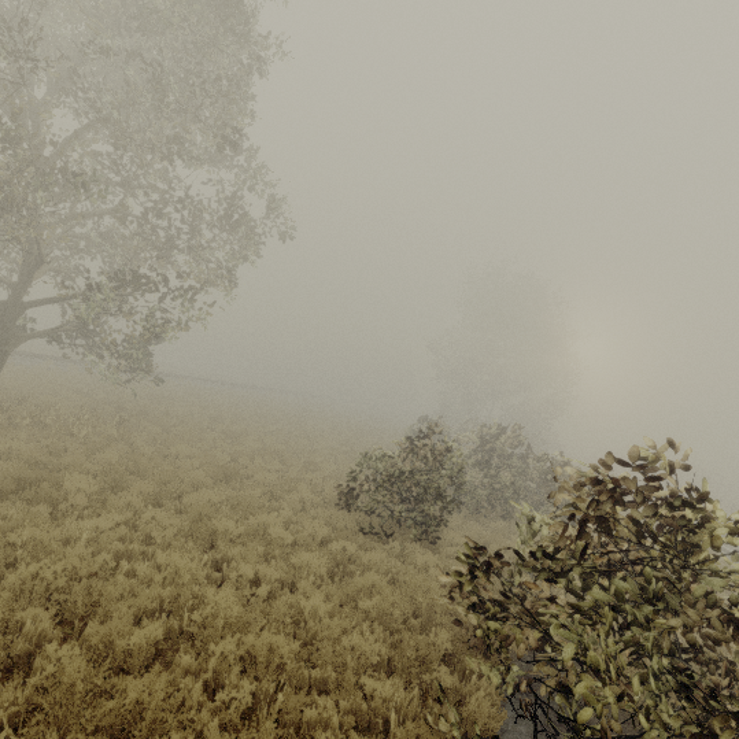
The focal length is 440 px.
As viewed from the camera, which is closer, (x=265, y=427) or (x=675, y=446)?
(x=675, y=446)

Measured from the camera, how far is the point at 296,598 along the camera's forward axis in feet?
22.6

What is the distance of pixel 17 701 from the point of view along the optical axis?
3780mm

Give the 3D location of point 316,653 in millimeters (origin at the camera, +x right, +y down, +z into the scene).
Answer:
(-719, 3744, 5642)

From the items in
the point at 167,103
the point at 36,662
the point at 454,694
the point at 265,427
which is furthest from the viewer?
the point at 265,427

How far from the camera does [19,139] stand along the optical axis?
978 cm

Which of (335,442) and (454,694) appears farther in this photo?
(335,442)

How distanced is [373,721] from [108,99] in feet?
48.8

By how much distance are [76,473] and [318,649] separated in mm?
6427

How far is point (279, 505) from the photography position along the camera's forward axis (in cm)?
1136

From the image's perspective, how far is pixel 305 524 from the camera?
9553mm

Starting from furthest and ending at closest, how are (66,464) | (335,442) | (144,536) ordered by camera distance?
1. (335,442)
2. (66,464)
3. (144,536)

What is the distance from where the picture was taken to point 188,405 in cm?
2341

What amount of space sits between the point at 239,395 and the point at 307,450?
2259 centimetres

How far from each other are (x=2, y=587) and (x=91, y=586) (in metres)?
1.11

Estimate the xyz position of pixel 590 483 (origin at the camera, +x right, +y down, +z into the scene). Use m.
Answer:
(2.00, 1.05, 4.11)

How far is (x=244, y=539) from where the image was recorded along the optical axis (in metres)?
8.34

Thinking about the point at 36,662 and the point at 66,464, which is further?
the point at 66,464

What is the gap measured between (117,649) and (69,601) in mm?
1283

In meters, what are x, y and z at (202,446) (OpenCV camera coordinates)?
(-6.04, 2.80, 15.32)

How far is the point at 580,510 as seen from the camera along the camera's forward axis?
4495mm
